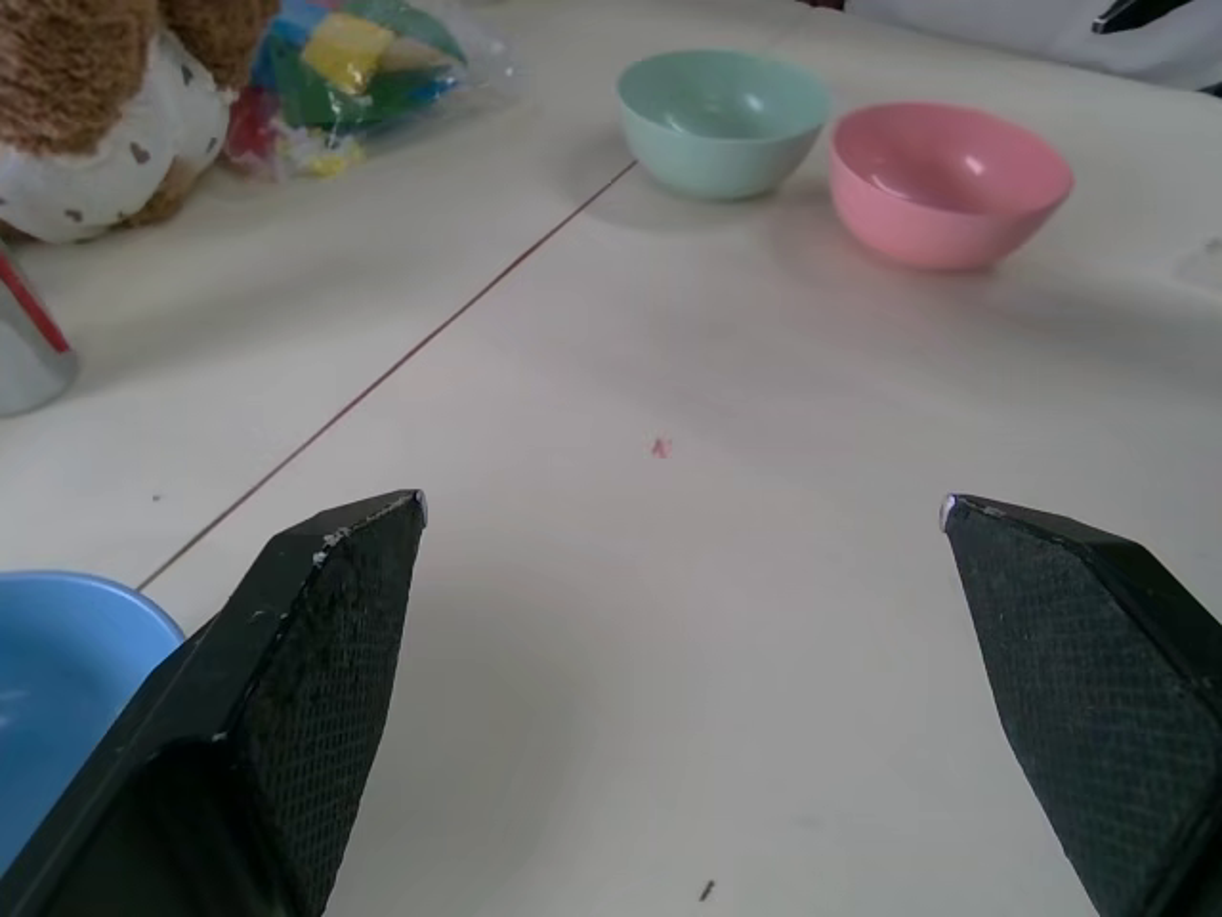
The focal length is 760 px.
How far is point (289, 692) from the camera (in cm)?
6.4
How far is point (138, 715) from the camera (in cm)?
5.8
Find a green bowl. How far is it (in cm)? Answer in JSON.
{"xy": [718, 123], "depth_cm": 46.3}
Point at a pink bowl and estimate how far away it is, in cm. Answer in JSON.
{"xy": [944, 186], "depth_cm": 42.5}
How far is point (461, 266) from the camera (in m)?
0.388
